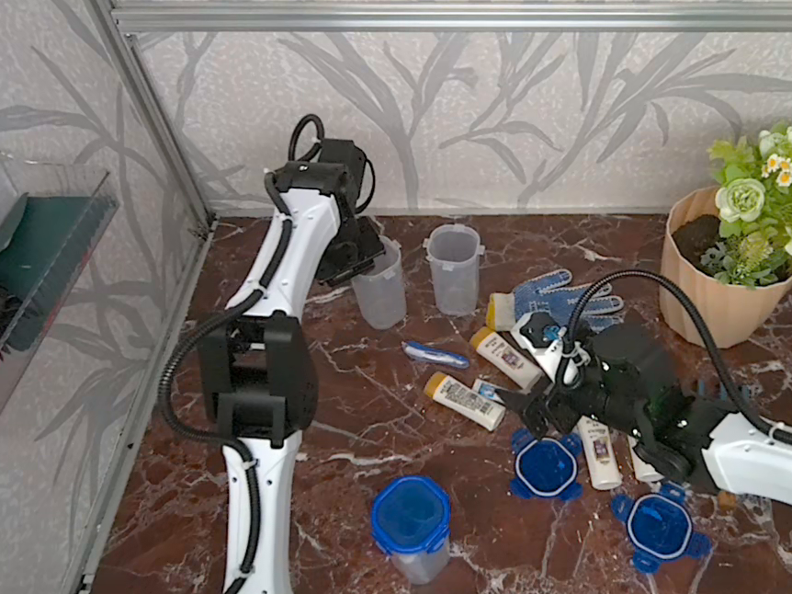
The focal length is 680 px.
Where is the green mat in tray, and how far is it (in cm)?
(40, 243), 77.7 cm
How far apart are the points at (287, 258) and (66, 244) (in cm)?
23.5
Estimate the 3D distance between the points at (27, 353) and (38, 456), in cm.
26.0
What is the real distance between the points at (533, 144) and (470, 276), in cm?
28.6
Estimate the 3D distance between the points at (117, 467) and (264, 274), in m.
0.538
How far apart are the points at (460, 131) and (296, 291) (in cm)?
56.4
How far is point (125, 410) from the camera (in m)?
1.035
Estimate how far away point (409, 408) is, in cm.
98.7
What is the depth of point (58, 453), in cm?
88.3
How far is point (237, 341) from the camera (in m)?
0.653
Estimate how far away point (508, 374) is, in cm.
100.4
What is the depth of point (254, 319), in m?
0.636
